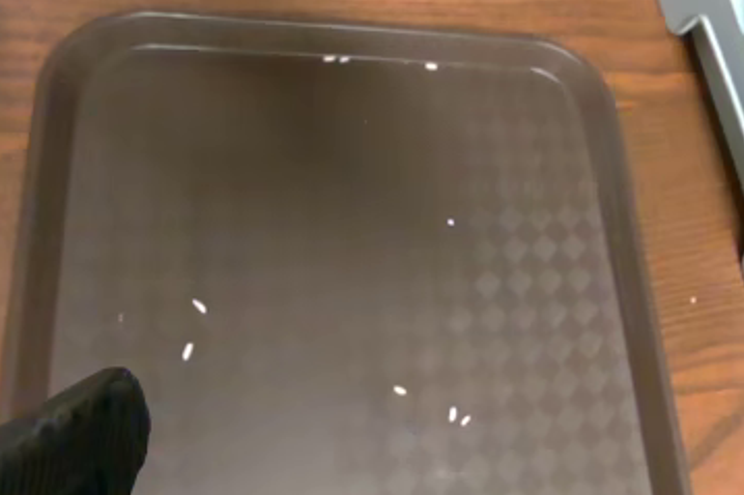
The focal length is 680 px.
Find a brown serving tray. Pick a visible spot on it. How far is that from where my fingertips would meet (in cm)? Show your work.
Where the fingertips would meet: pixel (460, 400), depth ≈ 9.5 cm
Brown serving tray: pixel (330, 195), depth ≈ 34.1 cm
Ahead = object depth - fingertip depth = 34.1 - 9.5 = 24.6 cm
Right of the fingertips ≈ -6.8 cm
Down from the fingertips ≈ -1.7 cm
Distance = √(ahead² + right² + down²) = √(24.6² + (-6.8)² + (-1.7)²) = 25.6 cm
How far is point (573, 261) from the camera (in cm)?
37.0
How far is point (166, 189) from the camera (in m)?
0.32
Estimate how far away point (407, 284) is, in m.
0.34
